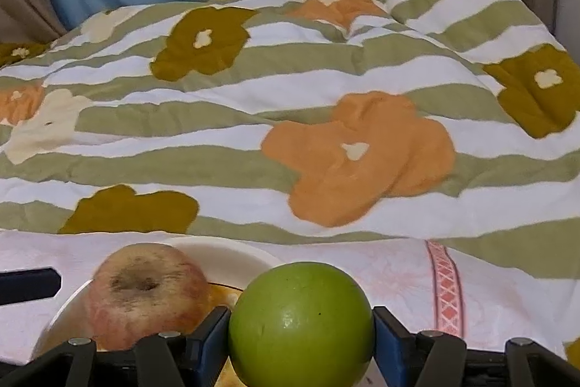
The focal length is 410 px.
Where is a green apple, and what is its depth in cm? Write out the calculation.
Pixel: (301, 325)
Edge pixels: (228, 333), (373, 333)
Apparent size = 373 − 228 = 145 px
Actual size ≈ 4.4 cm
Distance = focal length × actual size / apparent size = 410 × 4.4 / 145 = 12.4 cm
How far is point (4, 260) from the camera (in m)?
0.321
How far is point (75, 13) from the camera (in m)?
1.300
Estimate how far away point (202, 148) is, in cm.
62.8
